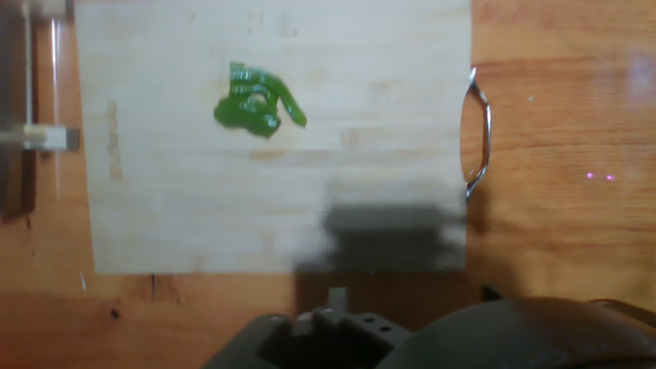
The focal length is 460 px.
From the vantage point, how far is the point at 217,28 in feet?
1.279

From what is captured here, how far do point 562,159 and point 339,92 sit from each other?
0.684 feet

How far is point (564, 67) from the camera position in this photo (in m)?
0.408

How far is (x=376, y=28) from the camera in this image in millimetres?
390

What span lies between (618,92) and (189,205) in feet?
1.286

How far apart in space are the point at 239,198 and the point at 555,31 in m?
0.312

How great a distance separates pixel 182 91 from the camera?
1.299ft

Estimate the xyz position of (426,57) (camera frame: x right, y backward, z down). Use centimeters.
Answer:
(7.8, -39.3, -10.9)

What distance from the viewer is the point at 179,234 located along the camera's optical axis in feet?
1.364

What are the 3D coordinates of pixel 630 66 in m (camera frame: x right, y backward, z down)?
(0.260, -0.408, -0.106)

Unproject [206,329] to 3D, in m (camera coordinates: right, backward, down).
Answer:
(-0.121, -0.441, 0.136)

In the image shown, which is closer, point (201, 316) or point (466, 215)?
point (466, 215)

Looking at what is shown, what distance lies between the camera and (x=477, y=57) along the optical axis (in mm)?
408

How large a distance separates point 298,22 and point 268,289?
0.783 ft

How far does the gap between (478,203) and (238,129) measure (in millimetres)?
225

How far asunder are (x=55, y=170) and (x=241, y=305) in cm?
20.8

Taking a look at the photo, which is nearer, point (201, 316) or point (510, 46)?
point (510, 46)

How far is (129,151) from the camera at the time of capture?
15.89 inches

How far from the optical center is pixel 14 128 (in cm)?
39.2

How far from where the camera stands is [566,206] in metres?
0.423
